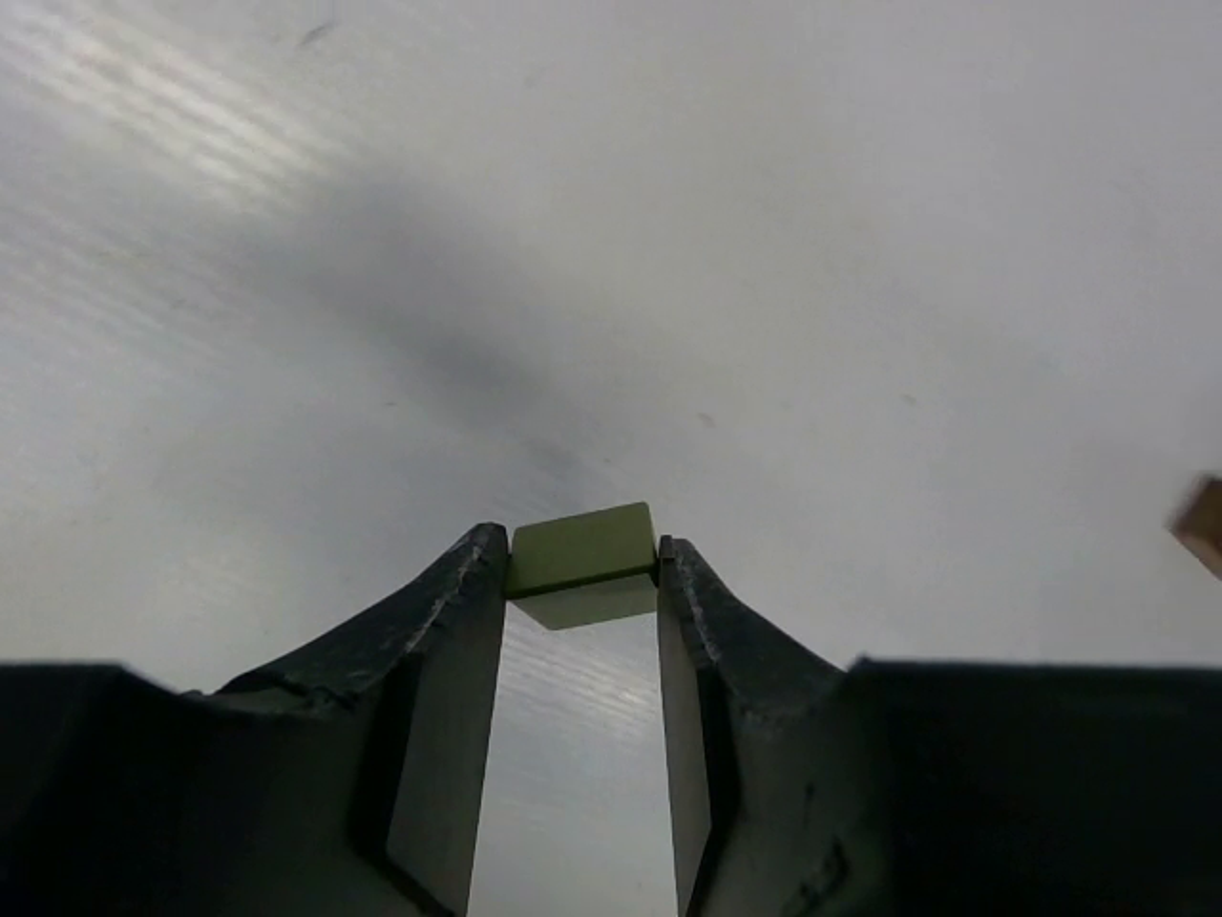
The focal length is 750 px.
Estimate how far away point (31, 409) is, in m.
0.169
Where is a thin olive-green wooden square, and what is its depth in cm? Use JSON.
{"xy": [600, 545], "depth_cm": 14.5}
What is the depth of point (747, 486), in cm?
24.1
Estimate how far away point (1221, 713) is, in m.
0.033
